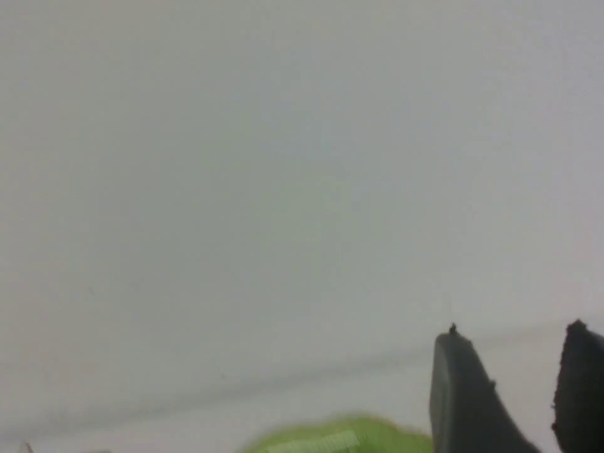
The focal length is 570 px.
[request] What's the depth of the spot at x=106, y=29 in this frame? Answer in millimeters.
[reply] roughly 506 mm
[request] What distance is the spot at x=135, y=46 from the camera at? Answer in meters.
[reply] roughly 0.513 m
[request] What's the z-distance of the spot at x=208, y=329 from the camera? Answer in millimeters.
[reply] roughly 604 mm
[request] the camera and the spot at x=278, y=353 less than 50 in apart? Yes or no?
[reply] yes
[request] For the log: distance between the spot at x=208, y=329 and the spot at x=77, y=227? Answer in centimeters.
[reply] roughly 16.9 cm
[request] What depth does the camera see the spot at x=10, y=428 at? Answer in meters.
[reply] roughly 0.599 m
